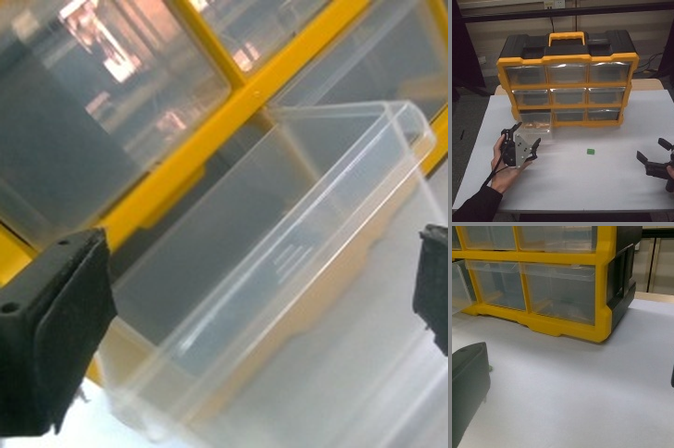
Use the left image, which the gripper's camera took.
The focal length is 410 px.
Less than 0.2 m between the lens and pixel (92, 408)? Nope
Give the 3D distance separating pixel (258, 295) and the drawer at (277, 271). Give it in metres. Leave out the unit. 0.008
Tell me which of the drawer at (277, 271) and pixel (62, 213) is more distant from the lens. pixel (62, 213)
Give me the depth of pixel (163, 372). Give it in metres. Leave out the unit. 0.104
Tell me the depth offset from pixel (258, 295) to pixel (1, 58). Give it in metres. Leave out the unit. 0.043
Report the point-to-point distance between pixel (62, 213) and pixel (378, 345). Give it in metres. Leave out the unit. 0.153
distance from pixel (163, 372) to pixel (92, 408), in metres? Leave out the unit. 0.226
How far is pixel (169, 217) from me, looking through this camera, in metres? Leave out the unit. 0.189
